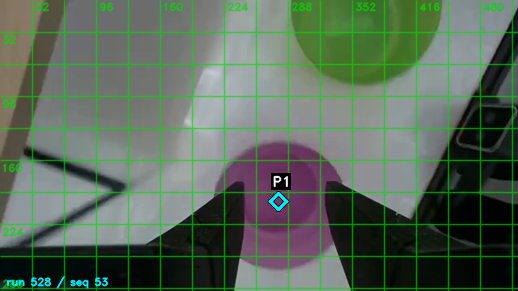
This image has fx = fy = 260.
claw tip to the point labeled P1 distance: 16.7 cm
